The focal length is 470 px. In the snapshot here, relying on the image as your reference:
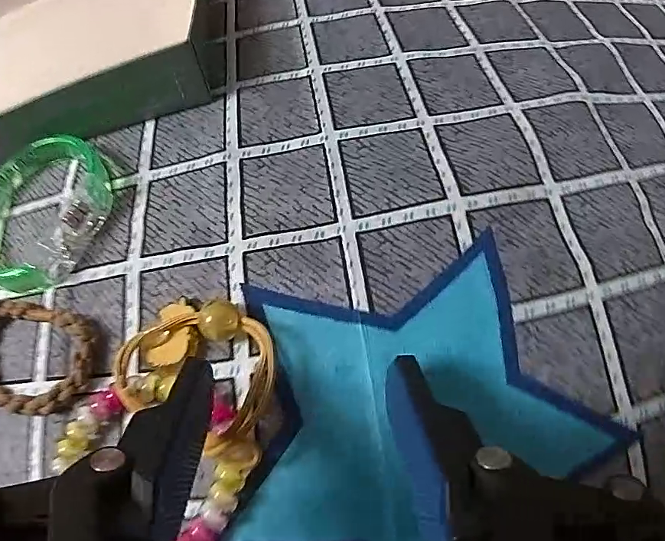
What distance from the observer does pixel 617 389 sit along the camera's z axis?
128mm

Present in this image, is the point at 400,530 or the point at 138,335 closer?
the point at 400,530

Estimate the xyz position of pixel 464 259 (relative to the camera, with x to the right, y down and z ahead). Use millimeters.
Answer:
(44, -3, 152)

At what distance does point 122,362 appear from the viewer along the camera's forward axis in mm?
138

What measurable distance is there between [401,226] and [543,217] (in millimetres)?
53

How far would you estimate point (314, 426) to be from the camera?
133 millimetres

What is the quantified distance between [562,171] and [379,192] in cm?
7.3

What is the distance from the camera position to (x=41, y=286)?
0.526ft

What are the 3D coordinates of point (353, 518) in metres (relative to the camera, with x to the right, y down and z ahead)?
(0.007, 0.070, 0.120)

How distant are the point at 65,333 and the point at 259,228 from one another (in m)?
0.08

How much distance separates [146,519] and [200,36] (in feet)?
0.62

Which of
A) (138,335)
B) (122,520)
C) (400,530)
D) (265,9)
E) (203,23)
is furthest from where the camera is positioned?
(265,9)

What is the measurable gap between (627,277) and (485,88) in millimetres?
99

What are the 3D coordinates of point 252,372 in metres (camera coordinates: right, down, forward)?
(-0.024, 0.032, 0.141)

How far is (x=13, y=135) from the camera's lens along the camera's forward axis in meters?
0.18

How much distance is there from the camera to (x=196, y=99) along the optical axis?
0.634 feet

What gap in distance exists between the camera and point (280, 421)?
134mm

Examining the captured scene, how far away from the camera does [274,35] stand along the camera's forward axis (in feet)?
0.71

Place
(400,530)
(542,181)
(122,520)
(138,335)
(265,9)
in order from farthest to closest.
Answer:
(265,9) > (542,181) > (138,335) > (400,530) > (122,520)

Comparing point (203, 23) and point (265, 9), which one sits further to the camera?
point (265, 9)

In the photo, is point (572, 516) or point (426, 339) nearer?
point (572, 516)

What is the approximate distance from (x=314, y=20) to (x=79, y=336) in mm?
187

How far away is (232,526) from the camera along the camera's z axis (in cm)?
12.0
